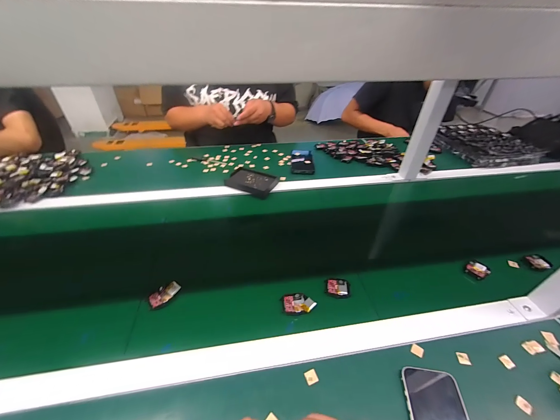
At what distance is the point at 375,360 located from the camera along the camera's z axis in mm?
356

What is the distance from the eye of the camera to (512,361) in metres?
0.360

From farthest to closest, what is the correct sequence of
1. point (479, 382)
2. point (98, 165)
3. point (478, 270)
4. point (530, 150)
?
point (530, 150) → point (98, 165) → point (478, 270) → point (479, 382)

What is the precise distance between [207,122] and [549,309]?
3.343ft

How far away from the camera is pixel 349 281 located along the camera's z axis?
461 millimetres

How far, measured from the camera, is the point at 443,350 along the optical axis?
369 millimetres

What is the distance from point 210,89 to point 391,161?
711 millimetres

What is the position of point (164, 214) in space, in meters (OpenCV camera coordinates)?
(-0.286, 0.011, 0.600)

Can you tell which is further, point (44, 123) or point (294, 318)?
point (44, 123)

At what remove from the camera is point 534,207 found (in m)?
0.895

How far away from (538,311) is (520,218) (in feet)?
2.289

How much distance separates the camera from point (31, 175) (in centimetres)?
67.8

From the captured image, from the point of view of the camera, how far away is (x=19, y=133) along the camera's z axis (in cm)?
79.0

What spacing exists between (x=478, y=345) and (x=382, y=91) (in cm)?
108.7

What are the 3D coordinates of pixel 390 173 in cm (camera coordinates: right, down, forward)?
(35.6, -11.6, 77.9)

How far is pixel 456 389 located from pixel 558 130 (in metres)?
1.210

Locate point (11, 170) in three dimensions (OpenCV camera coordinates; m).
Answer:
(-0.763, -0.113, 0.686)

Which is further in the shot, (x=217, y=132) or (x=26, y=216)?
(x=217, y=132)

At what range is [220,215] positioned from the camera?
2.169 feet

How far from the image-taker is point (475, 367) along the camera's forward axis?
0.355 metres

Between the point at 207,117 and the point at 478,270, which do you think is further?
the point at 207,117

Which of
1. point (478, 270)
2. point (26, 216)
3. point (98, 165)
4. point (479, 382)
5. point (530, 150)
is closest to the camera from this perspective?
point (479, 382)

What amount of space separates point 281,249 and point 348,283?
0.307m
